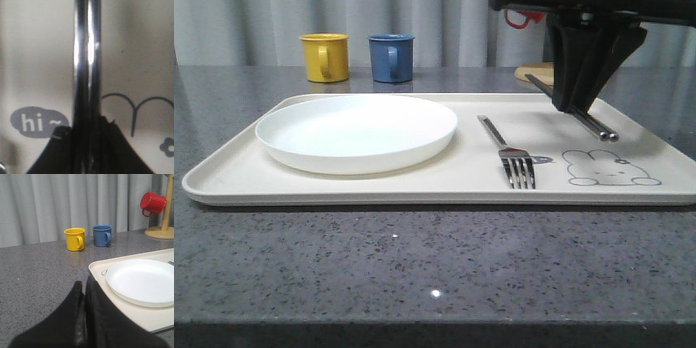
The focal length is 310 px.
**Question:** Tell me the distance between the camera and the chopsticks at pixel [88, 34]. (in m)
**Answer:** 0.107 meters

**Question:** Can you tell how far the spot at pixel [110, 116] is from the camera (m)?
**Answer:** 0.166 meters

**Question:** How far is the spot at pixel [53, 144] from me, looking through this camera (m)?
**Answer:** 0.098 meters

